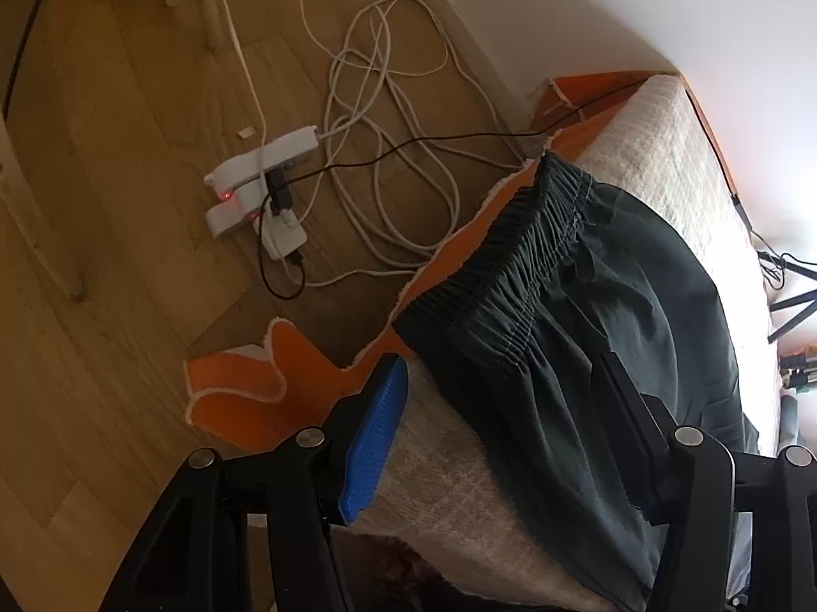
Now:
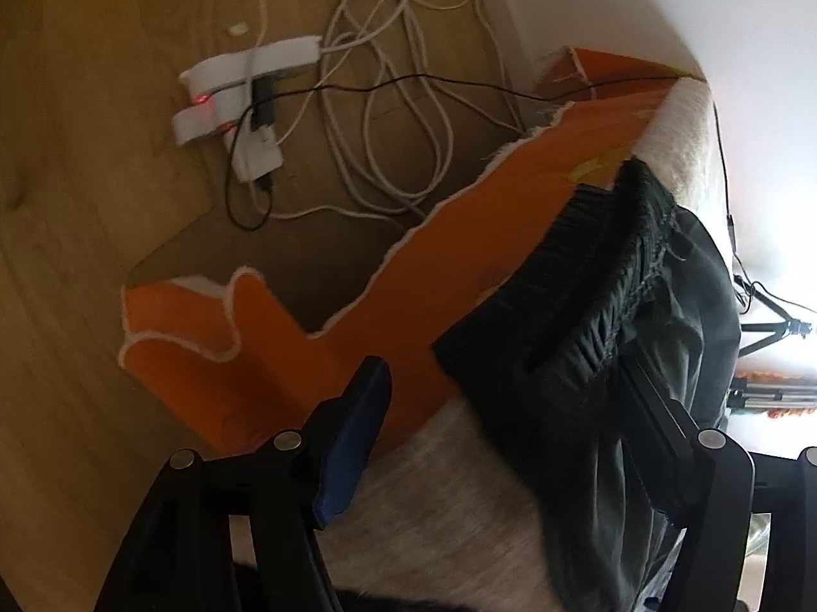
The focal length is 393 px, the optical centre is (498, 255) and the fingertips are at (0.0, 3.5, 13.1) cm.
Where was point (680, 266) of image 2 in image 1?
[607, 233]
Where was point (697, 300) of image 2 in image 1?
[640, 263]
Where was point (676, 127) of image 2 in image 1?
[630, 122]
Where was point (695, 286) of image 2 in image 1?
[634, 250]
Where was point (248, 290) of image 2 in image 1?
[284, 336]
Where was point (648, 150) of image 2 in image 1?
[596, 147]
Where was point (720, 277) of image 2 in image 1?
[663, 236]
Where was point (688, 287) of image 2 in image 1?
[628, 253]
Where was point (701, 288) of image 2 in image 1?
[640, 250]
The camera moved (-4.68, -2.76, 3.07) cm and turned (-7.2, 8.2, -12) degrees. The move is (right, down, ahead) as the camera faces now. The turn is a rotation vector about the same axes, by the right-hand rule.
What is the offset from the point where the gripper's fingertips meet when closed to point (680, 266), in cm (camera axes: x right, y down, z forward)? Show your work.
Match in image 1: (607, 233)
Lens distortion: too large to triangulate
Depth by eye ≈ 14.7 cm
Right of the camera ≈ 7.4 cm
Down from the camera ≈ 0.4 cm
Offset = (right, down, depth) − fingertips = (7.4, 0.4, 14.7) − (0.0, 3.5, 13.1) = (7.4, -3.1, 1.6) cm
Would closing now pinch that exact spot? no
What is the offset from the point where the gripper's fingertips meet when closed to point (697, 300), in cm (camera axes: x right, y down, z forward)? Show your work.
Match in image 1: (640, 263)
Lens distortion: too large to triangulate
Depth by eye ≈ 15.5 cm
Right of the camera ≈ 8.7 cm
Down from the camera ≈ 1.9 cm
Offset = (right, down, depth) − fingertips = (8.7, 1.9, 15.5) − (0.0, 3.5, 13.1) = (8.7, -1.6, 2.4) cm
Would closing now pinch that exact spot? no
